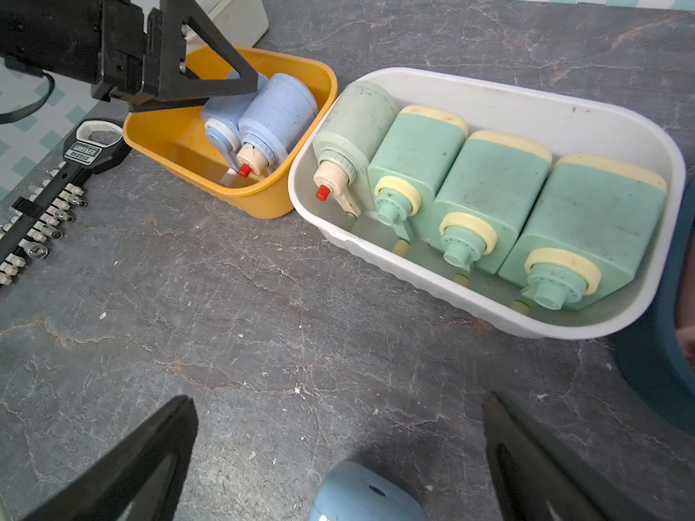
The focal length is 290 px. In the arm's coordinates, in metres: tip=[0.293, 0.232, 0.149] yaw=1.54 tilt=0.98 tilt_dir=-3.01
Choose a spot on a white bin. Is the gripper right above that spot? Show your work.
White bin: at (569, 123)
Where the gripper would land: (380, 422)
Error right in the image ≈ 0.160 m
Error up in the image ≈ 0.187 m
Image right, in the arm's axes = (cos(yaw), sin(yaw)) = (cos(1.54), sin(1.54)) = (0.031, 1.000)
Image up, in the arm's axes = (-sin(yaw), cos(yaw)) = (-1.000, 0.031)
Move = error right × image right + error up × image up = 0.160 × (0.031, 1.000) + 0.187 × (-1.000, 0.031) = (-0.182, 0.166) m
Goal = tip + move = (0.293, 0.232) + (-0.182, 0.166) = (0.111, 0.398) m
Length of the move = √((-0.182)² + 0.166²) = 0.246 m
Lined up (within 0.02 m)? 0.246 ≥ 0.02, so no
